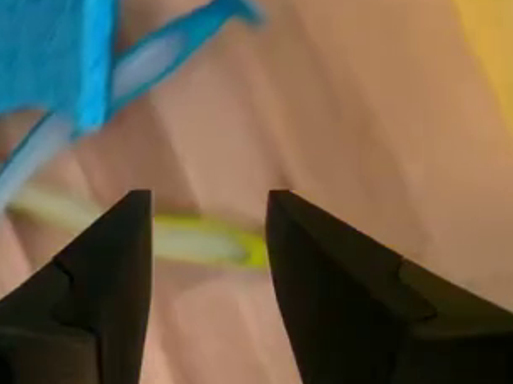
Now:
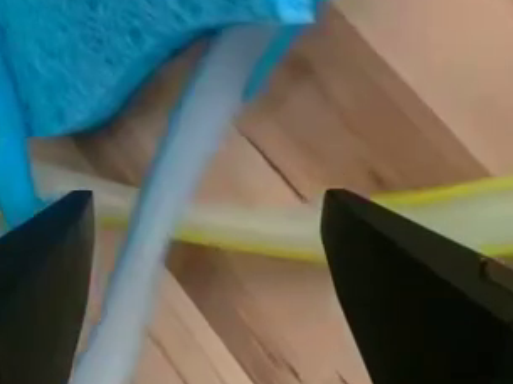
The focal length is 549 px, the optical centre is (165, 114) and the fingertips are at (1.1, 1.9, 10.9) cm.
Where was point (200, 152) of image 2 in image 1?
[38, 160]
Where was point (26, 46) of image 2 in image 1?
out of view
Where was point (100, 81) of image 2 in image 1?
out of view
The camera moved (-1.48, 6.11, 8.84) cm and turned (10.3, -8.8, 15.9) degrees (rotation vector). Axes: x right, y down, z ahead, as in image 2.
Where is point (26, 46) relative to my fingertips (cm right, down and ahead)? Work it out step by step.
Same point in image 1: out of view, so can't triangulate
Depth by eye ≈ 16.6 cm
Right of the camera = (x − centre x) × depth / focal length = (26 − 165) × 16.6 / 549 = -4.2 cm
Down from the camera = (y − centre y) × depth / focal length = (46 − 114) × 16.6 / 549 = -2.1 cm
From the fingertips = (right, down, depth) − fingertips = (-4.2, -2.1, 16.6) − (1.1, 1.9, 10.9) = (-5.3, -4.0, 5.7) cm
Between the fingers? no
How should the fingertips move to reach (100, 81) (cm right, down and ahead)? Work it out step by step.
Same point in image 1: out of view, so can't triangulate
Depth by eye ≈ 15.4 cm
Right of the camera = (x − centre x) × depth / focal length = (100 − 165) × 15.4 / 549 = -1.8 cm
Down from the camera = (y − centre y) × depth / focal length = (81 − 114) × 15.4 / 549 = -0.9 cm
From the fingertips = (right, down, depth) − fingertips = (-1.8, -0.9, 15.4) − (1.1, 1.9, 10.9) = (-2.9, -2.8, 4.5) cm
Between the fingers? no
